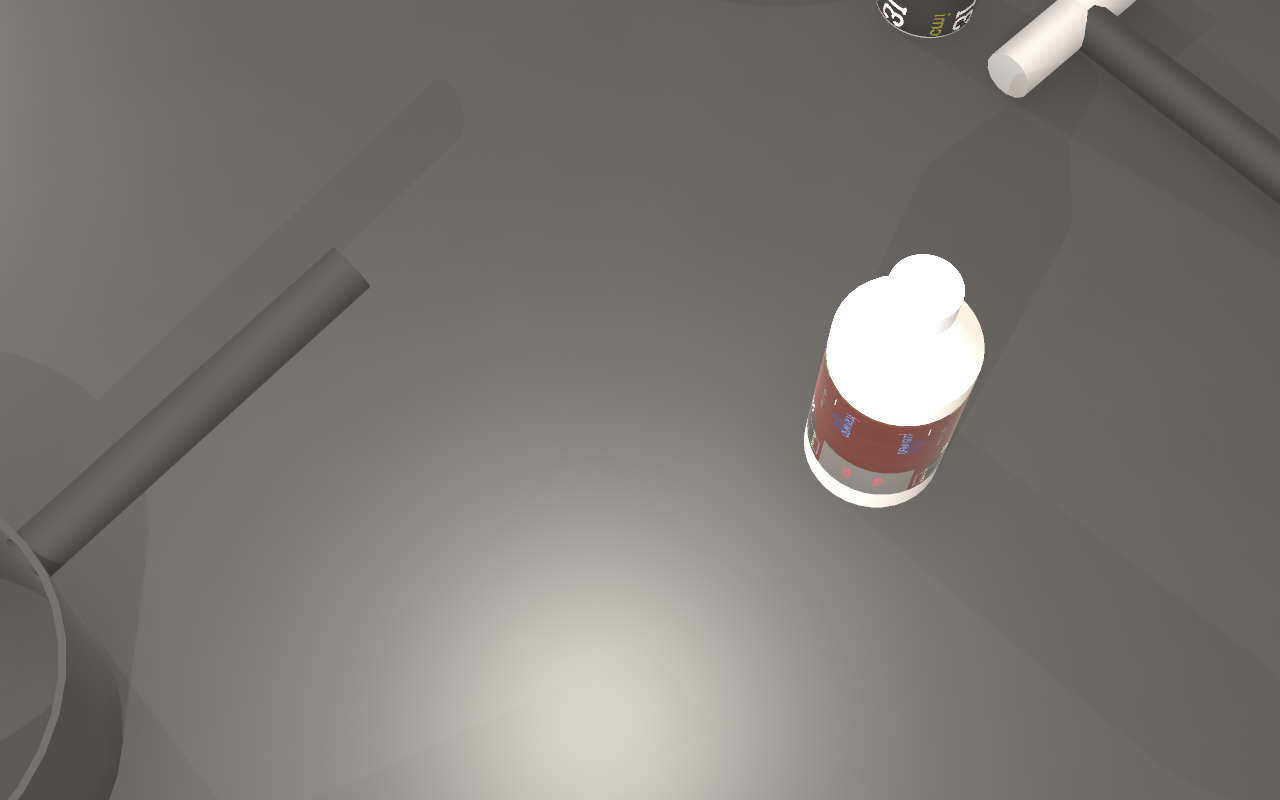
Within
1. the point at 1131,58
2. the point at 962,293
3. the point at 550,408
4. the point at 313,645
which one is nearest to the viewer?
the point at 962,293

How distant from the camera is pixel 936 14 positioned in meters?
0.875

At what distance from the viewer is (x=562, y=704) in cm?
73.6

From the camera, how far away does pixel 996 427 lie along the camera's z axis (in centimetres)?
79.8

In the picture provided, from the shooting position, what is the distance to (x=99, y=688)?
69.2 cm

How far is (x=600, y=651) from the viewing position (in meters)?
0.747

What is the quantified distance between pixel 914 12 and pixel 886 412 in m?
0.278

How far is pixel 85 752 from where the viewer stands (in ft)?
2.202

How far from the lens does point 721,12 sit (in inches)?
35.50

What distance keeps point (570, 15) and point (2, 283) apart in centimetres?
31.7

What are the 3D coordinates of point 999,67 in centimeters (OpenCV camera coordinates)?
(18.4, -17.0, 87.2)

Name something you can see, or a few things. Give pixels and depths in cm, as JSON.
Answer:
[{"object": "bottle", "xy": [893, 383], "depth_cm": 68.3}]

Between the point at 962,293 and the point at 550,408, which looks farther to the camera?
the point at 550,408

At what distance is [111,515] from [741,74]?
1.307 feet

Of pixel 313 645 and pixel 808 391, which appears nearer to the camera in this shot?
pixel 313 645

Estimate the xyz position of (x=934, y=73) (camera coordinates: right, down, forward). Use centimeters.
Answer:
(15.3, -17.0, 88.7)

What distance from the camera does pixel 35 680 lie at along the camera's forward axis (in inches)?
28.79

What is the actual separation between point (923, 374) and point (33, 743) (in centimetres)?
40.1
